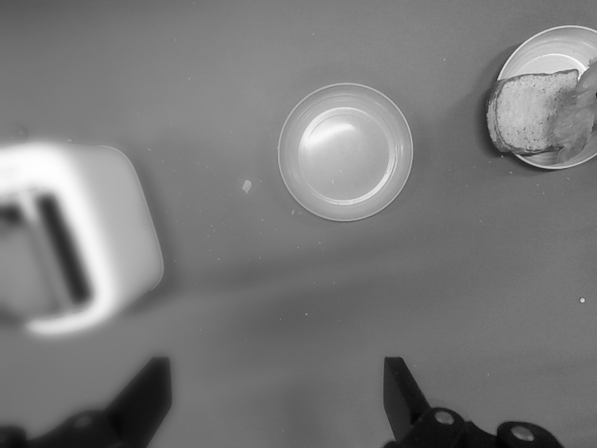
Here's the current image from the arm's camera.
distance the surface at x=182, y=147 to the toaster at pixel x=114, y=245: 18.8 centimetres
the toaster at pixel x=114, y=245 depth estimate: 43.2 centimetres
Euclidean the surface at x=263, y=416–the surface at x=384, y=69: 59.5 centimetres
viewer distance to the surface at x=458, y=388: 61.0 centimetres
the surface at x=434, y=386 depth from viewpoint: 60.9 centimetres
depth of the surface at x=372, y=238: 57.0 centimetres
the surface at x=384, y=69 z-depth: 53.2 centimetres
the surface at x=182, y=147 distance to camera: 54.6 centimetres
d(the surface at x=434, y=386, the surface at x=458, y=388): 4.2 centimetres
